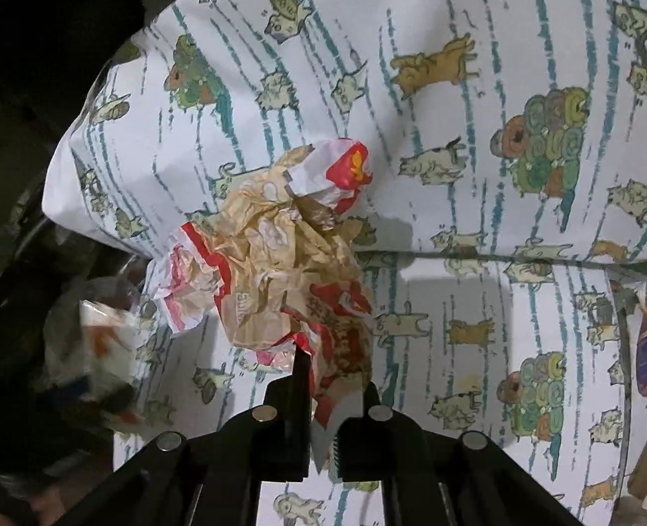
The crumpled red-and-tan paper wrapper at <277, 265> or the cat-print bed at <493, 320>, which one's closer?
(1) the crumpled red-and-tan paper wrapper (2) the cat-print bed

(1)

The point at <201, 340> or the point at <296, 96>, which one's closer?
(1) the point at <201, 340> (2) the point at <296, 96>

(2)

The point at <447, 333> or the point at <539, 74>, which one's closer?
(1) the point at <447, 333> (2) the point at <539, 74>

(2)

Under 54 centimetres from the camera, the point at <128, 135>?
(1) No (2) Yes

(2)

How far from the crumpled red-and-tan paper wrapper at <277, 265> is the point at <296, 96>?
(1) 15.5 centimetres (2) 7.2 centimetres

(1)

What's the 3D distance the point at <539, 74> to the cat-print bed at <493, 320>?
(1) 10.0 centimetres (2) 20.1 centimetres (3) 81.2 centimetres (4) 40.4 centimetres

(2)

